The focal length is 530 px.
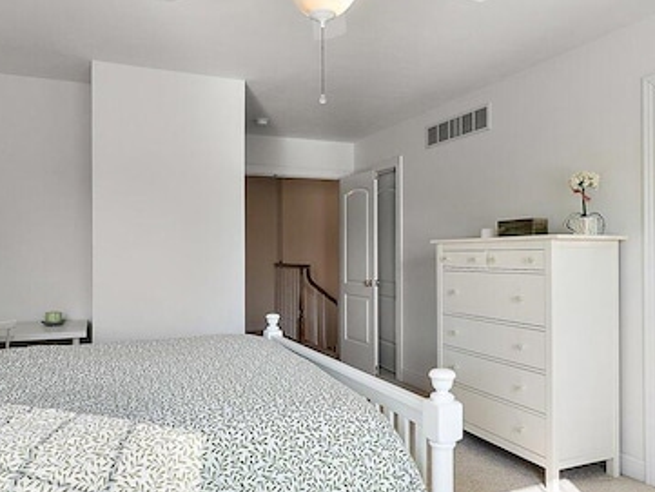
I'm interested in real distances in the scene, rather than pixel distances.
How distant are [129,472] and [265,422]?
36 centimetres

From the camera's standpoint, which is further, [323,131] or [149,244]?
[323,131]

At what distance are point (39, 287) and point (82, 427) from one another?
9.84 ft

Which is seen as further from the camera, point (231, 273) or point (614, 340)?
point (231, 273)

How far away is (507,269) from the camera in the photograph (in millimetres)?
3145

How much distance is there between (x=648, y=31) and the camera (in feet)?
9.46

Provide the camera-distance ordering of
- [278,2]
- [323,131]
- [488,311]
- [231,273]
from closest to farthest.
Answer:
1. [278,2]
2. [488,311]
3. [231,273]
4. [323,131]

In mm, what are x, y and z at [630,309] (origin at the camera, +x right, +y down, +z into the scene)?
(1729, 362, 3041)

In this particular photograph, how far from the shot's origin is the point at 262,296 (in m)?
7.42

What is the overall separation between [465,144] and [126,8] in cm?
274

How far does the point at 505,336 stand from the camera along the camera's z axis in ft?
10.3

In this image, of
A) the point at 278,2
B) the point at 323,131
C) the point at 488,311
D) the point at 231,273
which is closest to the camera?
the point at 278,2

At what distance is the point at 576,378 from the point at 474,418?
0.74 m

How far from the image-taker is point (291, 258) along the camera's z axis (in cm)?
757

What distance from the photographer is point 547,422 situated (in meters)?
2.87

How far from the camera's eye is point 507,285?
3.14 meters

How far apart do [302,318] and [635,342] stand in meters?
4.56

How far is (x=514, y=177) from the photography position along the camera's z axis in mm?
3824

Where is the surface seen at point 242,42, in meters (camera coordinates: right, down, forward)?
(-0.52, -1.23, 3.18)

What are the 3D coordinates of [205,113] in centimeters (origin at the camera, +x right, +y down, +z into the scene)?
(-89, -96, 381)

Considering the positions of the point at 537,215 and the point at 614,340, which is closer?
the point at 614,340

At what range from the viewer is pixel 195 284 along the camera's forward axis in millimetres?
3759

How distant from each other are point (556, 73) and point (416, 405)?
2708 mm
